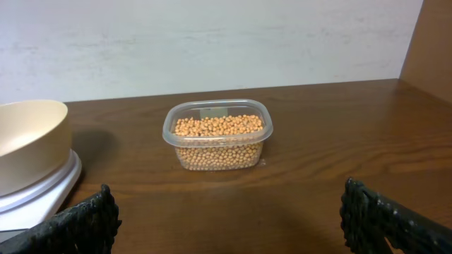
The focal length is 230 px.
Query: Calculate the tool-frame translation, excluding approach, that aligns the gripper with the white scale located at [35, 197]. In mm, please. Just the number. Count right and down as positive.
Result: (-239, 131)
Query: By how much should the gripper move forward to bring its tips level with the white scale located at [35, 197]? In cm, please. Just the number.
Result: 15.0
